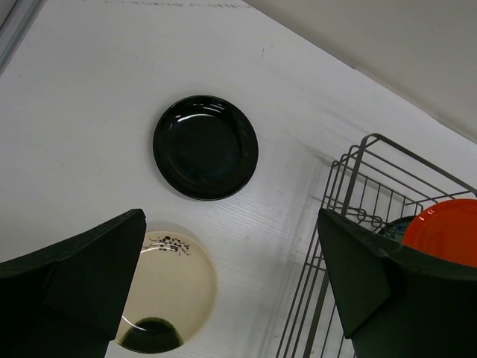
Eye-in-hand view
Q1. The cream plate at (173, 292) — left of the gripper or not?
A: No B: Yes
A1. B

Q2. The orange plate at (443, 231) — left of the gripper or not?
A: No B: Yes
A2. A

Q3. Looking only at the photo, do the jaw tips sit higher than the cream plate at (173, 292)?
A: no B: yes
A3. B

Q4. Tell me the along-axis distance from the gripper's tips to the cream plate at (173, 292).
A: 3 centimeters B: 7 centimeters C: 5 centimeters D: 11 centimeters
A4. C

